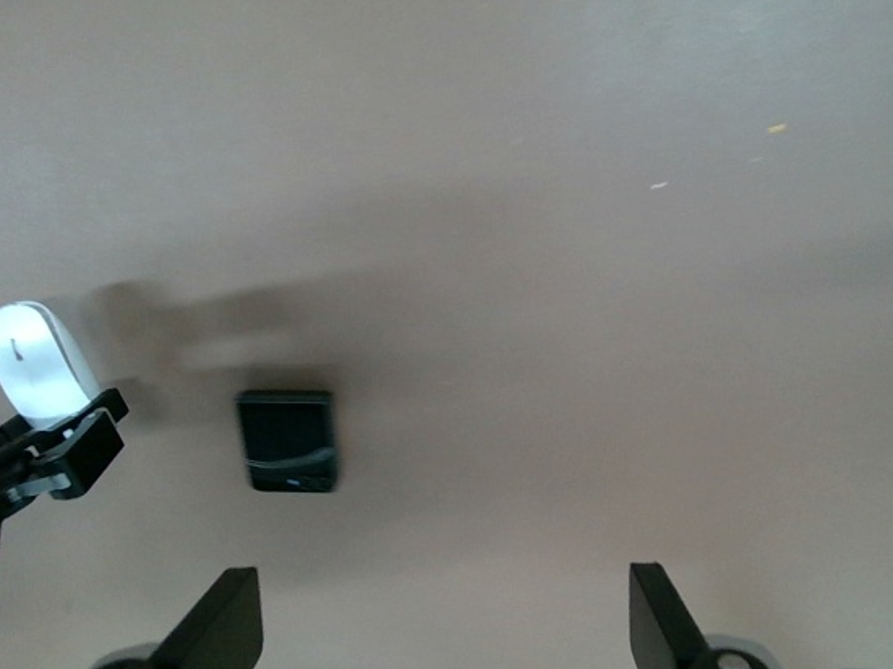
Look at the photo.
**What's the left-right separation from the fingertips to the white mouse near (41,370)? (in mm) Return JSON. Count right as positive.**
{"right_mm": -280}

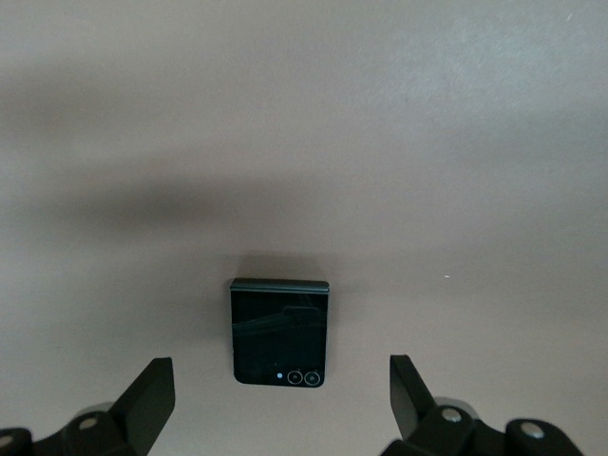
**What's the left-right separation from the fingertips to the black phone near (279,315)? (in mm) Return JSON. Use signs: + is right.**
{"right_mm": -7}

